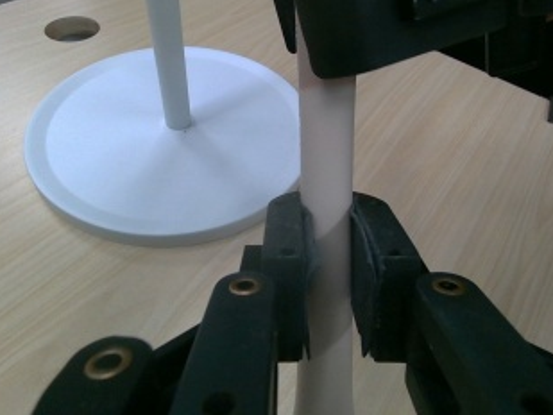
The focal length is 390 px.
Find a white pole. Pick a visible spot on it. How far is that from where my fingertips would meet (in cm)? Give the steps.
Where the fingertips would meet: pixel (321, 226), depth ≈ 11.4 cm
White pole: pixel (163, 36), depth ≈ 23.1 cm
Forward = object depth - fingertip depth = 23.1 - 11.4 = 11.7 cm
Right of the fingertips ≈ -8.4 cm
Down from the fingertips ≈ -10.6 cm
Total distance = √(forward² + right² + down²) = √(11.7² + (-8.4)² + (-10.6)²) = 17.9 cm
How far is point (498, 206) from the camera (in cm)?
28.8
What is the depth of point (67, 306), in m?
0.21
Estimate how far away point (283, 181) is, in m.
0.27
